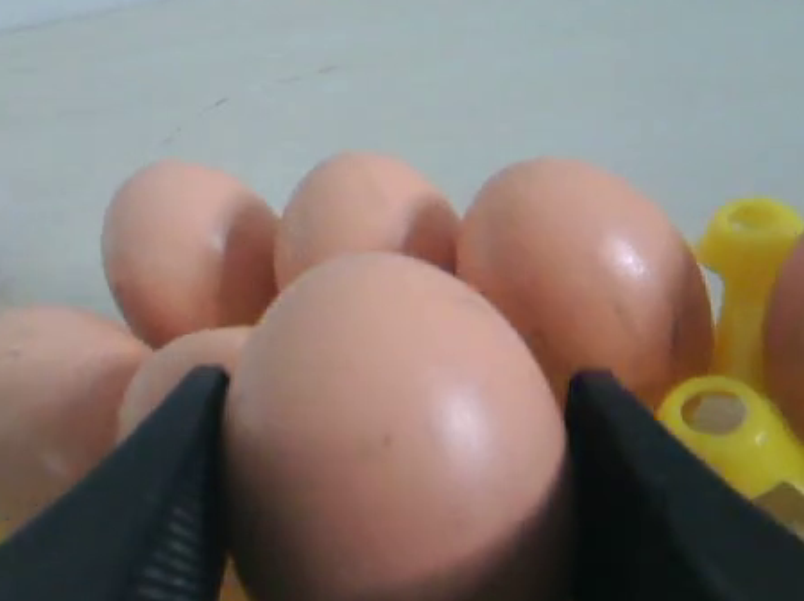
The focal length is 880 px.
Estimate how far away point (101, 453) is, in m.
0.160
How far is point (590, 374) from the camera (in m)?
0.116
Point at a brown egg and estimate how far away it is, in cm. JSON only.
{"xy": [396, 431], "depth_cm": 8.9}
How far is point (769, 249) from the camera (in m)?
0.160
